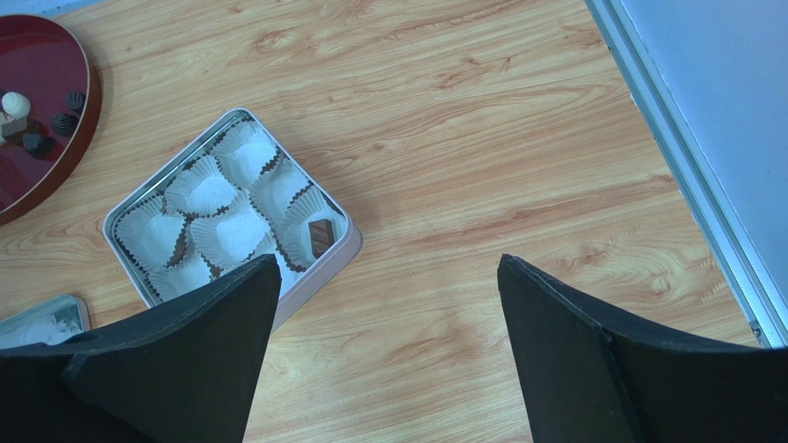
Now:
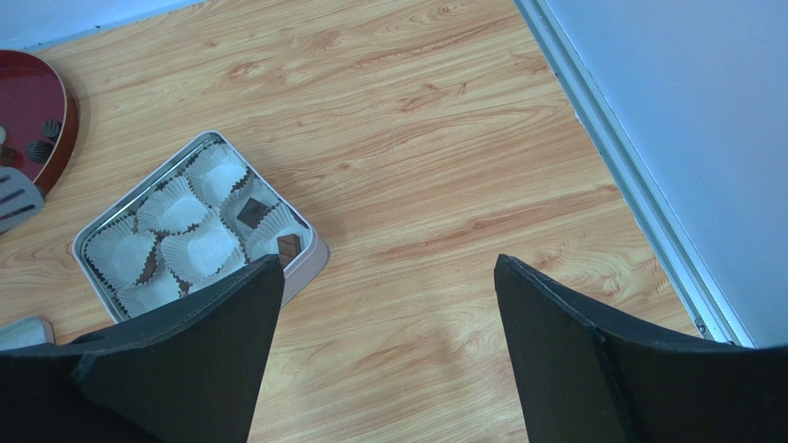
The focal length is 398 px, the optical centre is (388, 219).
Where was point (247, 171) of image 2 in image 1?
[277, 151]
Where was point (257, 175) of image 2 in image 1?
[286, 155]
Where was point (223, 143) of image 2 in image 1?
[251, 120]
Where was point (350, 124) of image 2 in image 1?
[384, 101]
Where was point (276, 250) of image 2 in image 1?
[307, 235]
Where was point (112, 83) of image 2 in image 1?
[134, 51]
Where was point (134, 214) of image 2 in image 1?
[162, 194]
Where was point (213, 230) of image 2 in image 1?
[243, 212]
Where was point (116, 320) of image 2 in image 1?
[146, 302]
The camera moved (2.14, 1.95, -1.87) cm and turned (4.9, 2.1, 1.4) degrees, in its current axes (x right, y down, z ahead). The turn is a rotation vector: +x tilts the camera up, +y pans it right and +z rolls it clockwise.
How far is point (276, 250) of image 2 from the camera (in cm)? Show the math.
Match in image 1: (307, 235)
Lens distortion: small
Without the rotation = (307, 235) rotated by (-4.9, -2.1, -1.4) degrees = (292, 272)
Parallax in y = 272 - 250 = 22 px
Pixels from centre = 272 - 219 = 53 px
Depth = (focal length × move down - pixels from centre × move ahead) / parallax = (398 × 1.95 - 53 × (-1.87)) / 22 = (776.1 - (-99.11)) / 22 = 875.21 / 22 = 39.8 cm
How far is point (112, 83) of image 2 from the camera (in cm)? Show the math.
Match in image 1: (134, 51)
Lens distortion: small
Without the rotation = (134, 51) rotated by (-4.9, -2.1, -1.4) degrees = (118, 93)
Parallax in y = 93 - 83 = 10 px
Pixels from centre = 93 - 219 = -126 px
Depth = (focal length × move down - pixels from centre × move ahead) / parallax = (398 × 1.95 - (-126) × (-1.87)) / 10 = (776.1 - 235.62) / 10 = 540.48 / 10 = 54.0 cm
